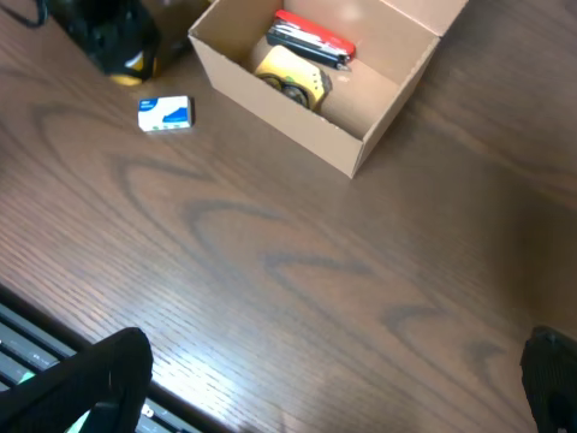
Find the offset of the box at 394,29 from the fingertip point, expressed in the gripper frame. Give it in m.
0.061 right / 0.079 up / 0.358 forward
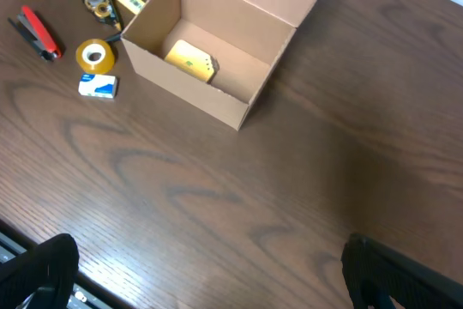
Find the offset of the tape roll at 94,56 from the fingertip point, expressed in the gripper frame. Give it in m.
0.182 left / 0.028 up / 0.397 forward
